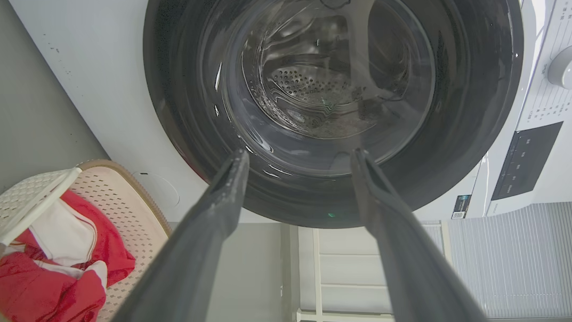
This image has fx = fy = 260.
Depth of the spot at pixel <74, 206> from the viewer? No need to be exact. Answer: 0.49 m.
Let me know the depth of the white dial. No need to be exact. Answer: 0.31 m.
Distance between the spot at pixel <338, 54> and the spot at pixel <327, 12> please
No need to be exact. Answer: 0.07 m.
